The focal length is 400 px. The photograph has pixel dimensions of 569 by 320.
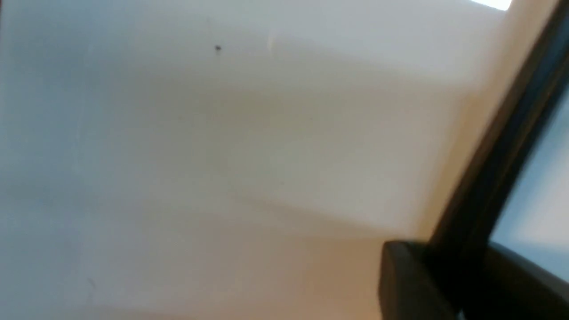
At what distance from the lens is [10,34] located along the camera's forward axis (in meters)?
0.102

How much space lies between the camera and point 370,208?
4.35 inches

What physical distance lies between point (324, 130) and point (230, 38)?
3.3 cm

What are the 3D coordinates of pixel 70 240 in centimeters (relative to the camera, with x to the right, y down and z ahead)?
(-6.5, 2.1, 11.8)

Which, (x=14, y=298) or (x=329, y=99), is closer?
(x=329, y=99)

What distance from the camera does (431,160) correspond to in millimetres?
106

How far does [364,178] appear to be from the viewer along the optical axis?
0.108 meters

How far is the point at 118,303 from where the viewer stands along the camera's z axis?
12.4 cm

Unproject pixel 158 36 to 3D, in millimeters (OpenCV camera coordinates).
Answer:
(-33, -33, 100)

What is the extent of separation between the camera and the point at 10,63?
104mm

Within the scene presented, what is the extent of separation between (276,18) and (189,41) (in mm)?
22

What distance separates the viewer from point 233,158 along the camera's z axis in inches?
4.25

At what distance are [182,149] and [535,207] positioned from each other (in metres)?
0.096

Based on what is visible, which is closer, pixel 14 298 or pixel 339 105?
pixel 339 105

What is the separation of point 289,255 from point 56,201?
0.068 meters

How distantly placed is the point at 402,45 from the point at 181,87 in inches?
2.21

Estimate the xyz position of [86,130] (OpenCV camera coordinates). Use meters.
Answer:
(-0.055, -0.010, 0.108)

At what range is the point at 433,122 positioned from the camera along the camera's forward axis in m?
0.103

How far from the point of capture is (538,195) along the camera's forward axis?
10.8cm

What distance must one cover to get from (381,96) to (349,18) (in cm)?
2.1
